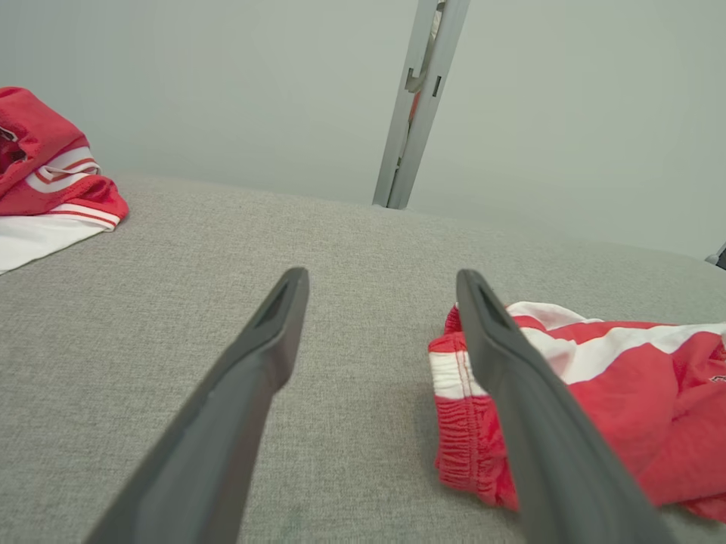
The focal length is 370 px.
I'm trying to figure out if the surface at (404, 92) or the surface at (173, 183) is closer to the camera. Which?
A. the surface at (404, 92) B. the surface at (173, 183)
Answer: B
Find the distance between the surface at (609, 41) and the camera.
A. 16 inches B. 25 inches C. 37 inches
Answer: B
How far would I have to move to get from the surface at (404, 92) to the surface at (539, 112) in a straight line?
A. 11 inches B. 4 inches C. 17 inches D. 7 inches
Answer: A
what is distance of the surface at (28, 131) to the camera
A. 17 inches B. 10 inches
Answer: B
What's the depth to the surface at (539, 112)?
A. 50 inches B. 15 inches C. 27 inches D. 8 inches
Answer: C
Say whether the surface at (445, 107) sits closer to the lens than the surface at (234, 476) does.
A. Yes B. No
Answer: B
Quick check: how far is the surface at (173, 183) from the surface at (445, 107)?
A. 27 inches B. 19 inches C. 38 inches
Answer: B
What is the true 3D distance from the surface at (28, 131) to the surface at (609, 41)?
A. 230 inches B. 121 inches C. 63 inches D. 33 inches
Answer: D
